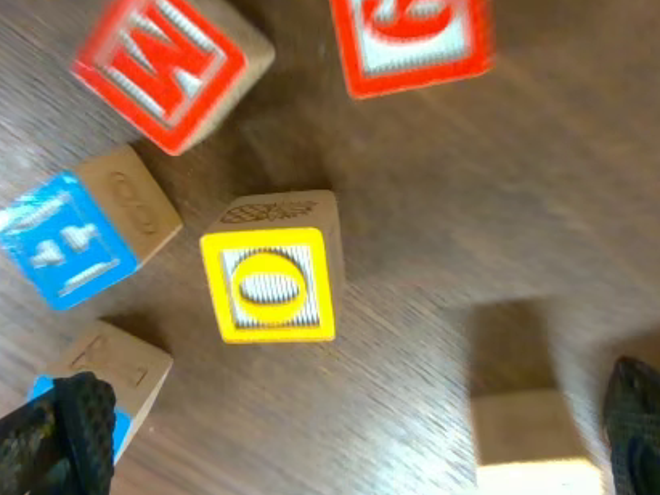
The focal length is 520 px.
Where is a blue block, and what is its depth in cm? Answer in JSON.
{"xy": [55, 232], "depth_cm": 13.0}
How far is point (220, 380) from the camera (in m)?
0.178
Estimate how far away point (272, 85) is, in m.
0.142
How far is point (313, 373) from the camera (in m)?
0.173
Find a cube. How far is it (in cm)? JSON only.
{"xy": [87, 227], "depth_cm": 12.8}
